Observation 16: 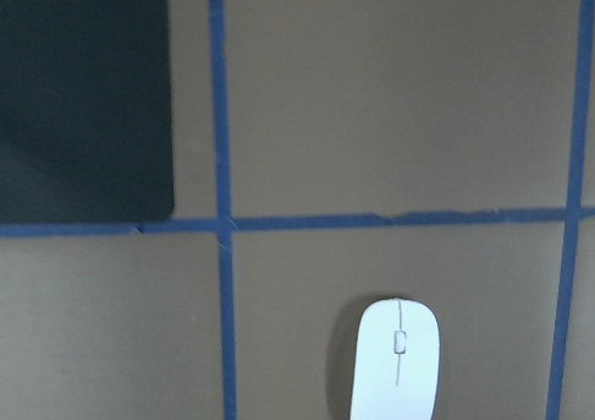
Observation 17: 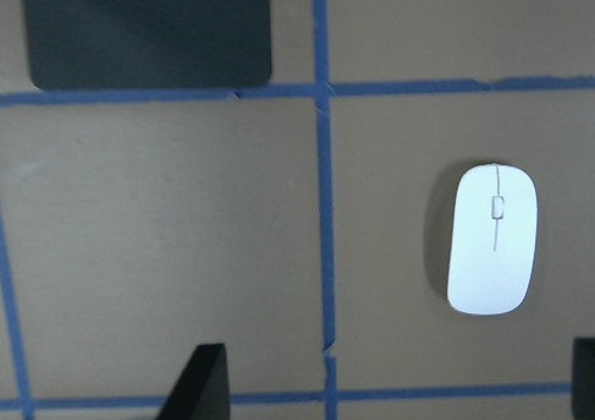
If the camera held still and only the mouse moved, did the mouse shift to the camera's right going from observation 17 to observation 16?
No.
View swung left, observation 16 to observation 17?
Yes.
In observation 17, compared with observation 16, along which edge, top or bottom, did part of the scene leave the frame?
Top.
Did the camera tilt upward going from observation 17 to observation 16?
Yes.
